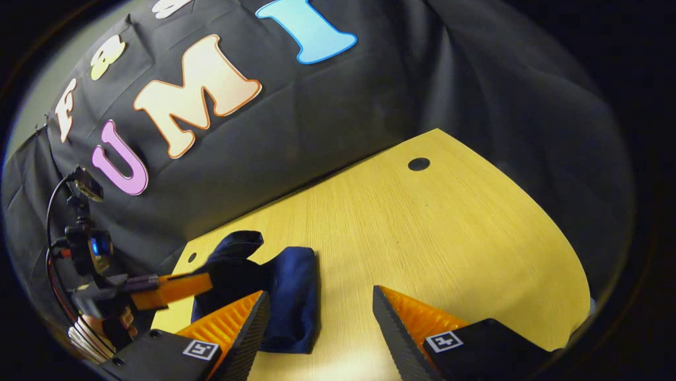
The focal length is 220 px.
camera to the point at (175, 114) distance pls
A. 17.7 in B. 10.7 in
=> A
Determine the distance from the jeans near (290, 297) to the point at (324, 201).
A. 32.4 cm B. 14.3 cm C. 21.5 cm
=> A
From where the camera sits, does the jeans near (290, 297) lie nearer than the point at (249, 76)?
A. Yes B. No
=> A
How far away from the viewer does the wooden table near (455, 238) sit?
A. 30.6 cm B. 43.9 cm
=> A
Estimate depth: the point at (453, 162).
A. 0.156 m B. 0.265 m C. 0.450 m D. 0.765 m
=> C
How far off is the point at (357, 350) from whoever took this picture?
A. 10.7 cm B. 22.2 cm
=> B
